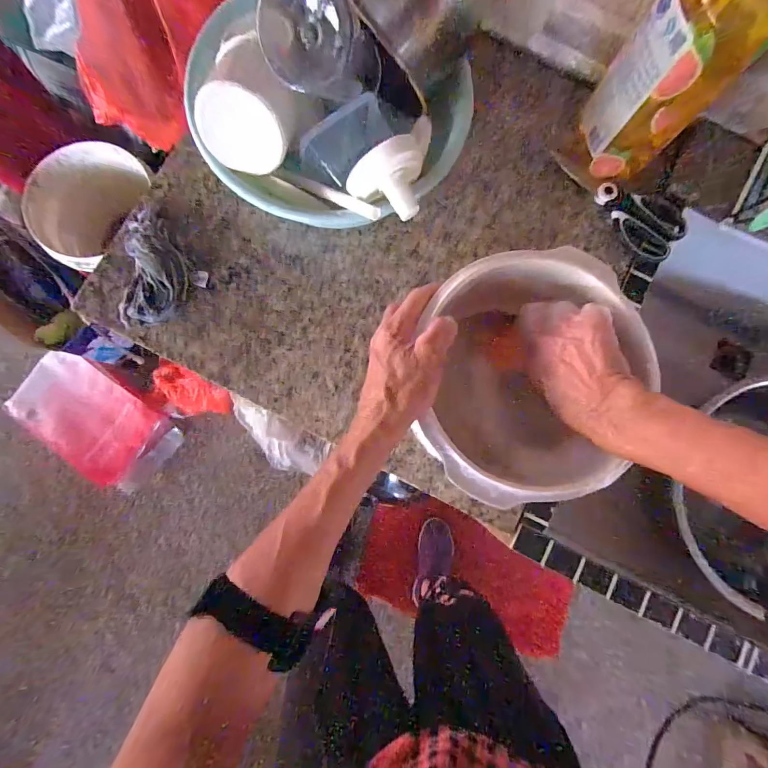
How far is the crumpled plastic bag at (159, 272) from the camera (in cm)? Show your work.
Opposite edges: (151, 204), (146, 326)
Physical size ~ 14.7 cm
Apparent size = sqrt((151 - 146)**2 + (326 - 204)**2) = 122 px
Focal length ~ 380 px
Depth = focal length * physical size / apparent size = 380 * 14.7 / 122 = 45.8 cm
